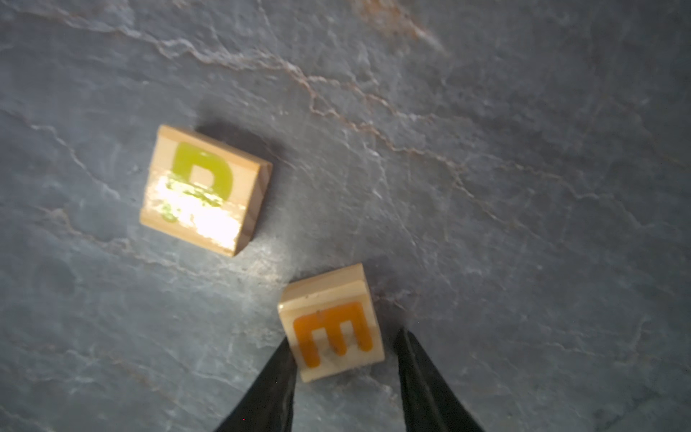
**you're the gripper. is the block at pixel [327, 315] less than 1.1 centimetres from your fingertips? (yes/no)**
No

